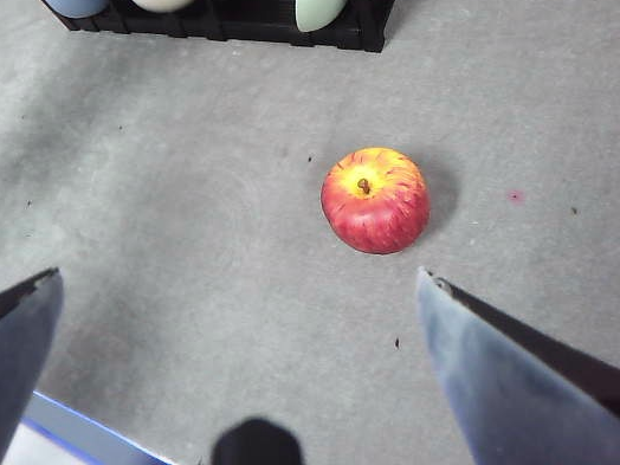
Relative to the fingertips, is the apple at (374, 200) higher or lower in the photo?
higher
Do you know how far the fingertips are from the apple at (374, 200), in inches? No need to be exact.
9 inches
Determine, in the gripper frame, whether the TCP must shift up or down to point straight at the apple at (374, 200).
down
